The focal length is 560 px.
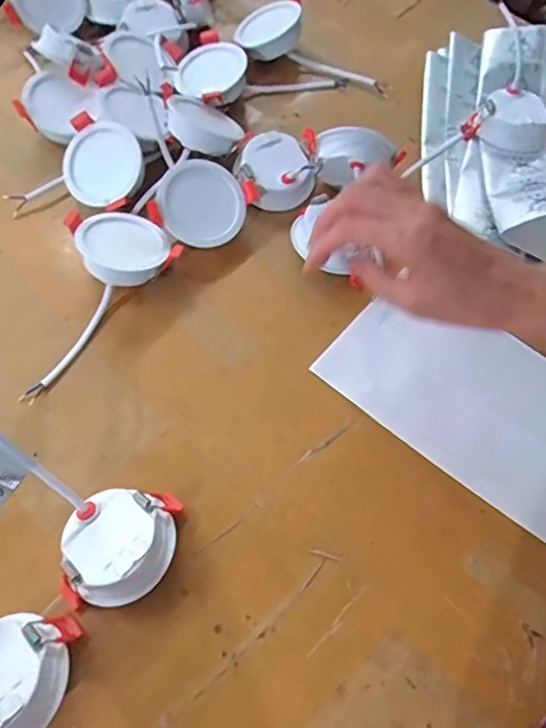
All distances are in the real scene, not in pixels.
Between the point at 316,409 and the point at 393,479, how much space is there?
0.245ft

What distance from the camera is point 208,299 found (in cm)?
46.1

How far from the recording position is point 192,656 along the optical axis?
345 millimetres

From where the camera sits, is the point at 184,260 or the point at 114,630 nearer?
the point at 114,630

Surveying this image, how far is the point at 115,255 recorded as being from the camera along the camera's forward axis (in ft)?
1.425

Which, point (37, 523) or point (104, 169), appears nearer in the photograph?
point (37, 523)

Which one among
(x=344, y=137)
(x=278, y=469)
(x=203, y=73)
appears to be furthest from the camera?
(x=203, y=73)

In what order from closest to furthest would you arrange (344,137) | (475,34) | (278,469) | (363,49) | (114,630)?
(114,630) < (278,469) < (344,137) < (475,34) < (363,49)

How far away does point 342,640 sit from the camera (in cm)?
34.9

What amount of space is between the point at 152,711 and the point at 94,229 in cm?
33.9

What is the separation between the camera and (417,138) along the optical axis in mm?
548

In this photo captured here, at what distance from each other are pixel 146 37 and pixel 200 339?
33.6cm

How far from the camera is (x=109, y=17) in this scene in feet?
1.965

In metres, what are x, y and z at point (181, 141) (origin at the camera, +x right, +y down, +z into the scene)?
(-0.081, -0.199, 0.500)

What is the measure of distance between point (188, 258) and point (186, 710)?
32.9cm

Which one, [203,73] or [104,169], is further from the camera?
[203,73]

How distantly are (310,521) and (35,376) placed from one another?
234 millimetres

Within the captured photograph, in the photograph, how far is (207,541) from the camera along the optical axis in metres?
0.375

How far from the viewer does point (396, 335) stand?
1.418 feet

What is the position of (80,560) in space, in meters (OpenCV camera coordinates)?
(-0.117, 0.120, 0.341)

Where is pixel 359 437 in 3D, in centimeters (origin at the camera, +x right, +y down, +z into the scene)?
(6.3, 5.4, 41.1)

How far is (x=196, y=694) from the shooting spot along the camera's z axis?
1.101 feet

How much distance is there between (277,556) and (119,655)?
0.113 meters
